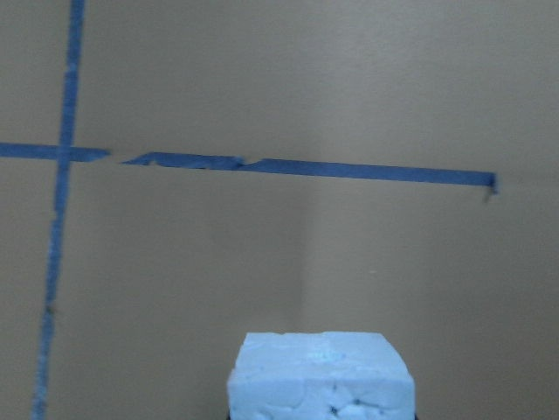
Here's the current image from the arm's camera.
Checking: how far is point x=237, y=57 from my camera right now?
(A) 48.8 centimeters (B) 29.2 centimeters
(B) 29.2 centimeters
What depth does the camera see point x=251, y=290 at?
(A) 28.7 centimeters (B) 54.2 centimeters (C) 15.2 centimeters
(A) 28.7 centimeters
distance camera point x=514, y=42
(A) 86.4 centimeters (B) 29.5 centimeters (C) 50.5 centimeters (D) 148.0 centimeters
(B) 29.5 centimeters
